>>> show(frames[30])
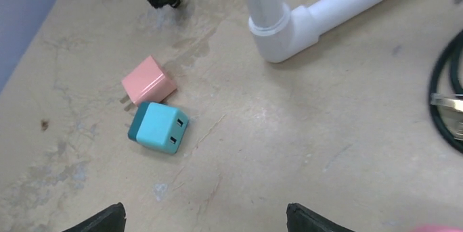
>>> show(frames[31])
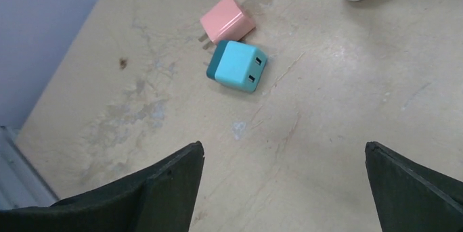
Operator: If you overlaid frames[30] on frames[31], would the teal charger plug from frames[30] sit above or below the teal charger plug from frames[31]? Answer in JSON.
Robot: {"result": "below"}
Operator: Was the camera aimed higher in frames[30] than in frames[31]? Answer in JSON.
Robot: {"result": "yes"}
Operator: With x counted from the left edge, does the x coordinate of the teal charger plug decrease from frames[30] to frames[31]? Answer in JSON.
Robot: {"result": "no"}
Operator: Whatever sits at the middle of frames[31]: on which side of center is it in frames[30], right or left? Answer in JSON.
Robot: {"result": "left"}
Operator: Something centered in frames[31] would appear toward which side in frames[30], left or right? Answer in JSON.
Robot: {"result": "left"}
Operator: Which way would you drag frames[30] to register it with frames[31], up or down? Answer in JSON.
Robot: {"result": "up"}
